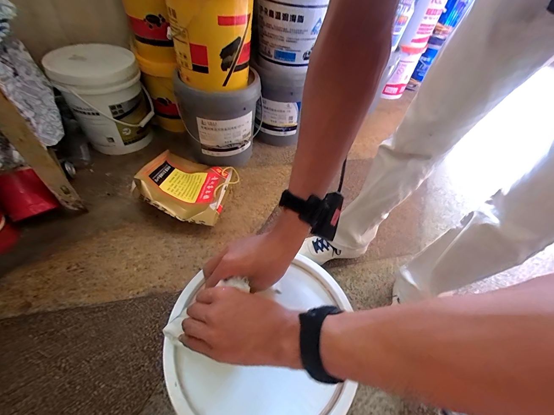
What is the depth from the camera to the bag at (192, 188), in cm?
88.9
